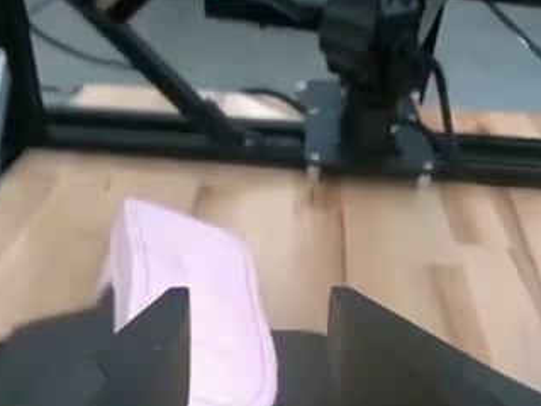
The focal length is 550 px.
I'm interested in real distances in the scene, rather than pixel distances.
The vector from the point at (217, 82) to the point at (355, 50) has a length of 2478 mm.
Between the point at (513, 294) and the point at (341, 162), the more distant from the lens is the point at (341, 162).
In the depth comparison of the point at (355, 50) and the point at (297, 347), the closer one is the point at (297, 347).
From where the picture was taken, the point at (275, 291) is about 418 mm away.
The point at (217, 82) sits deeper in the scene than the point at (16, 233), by 2437 mm.
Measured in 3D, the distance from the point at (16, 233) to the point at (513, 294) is 403 mm.
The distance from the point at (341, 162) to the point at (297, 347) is 244 mm.
